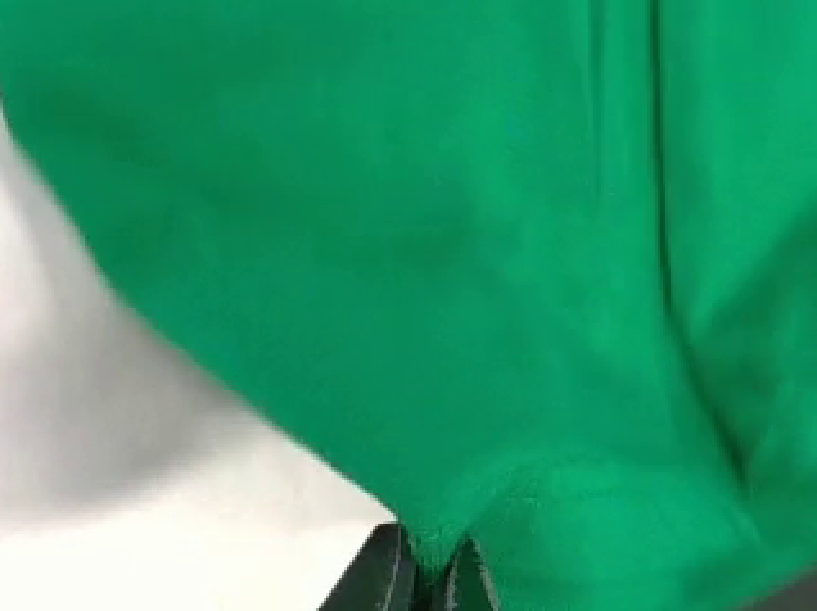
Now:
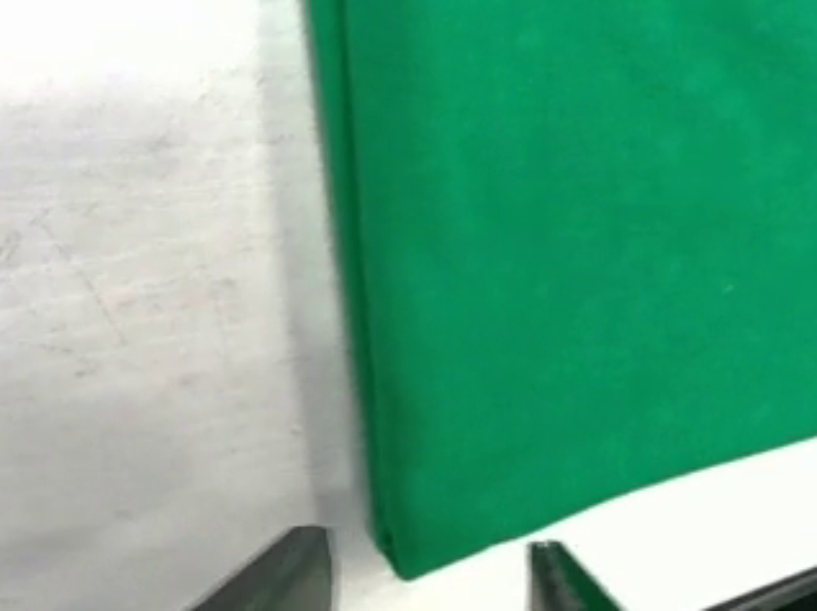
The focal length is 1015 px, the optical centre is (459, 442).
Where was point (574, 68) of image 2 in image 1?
[36, 68]
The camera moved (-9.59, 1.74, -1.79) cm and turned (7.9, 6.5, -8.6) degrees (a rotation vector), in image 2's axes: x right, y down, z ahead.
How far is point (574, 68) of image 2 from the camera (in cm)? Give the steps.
Same point in image 1: (36, 68)
Lens distortion: small
Without the rotation = (36, 68) rotated by (-7.9, -6.5, 8.6) degrees = (-31, 138)
Disparity in x = -31 − 574 = -605 px
Pixels from centre = -31 − 459 = -490 px
Depth = (focal length × move right − pixels from centre × move ahead) / disparity = (1015 × (-9.59) − (-490) × (-1.79)) / (-605) = (-9733.85 − 877.1) / (-605) = -10610.95 / (-605) = 17.5 cm
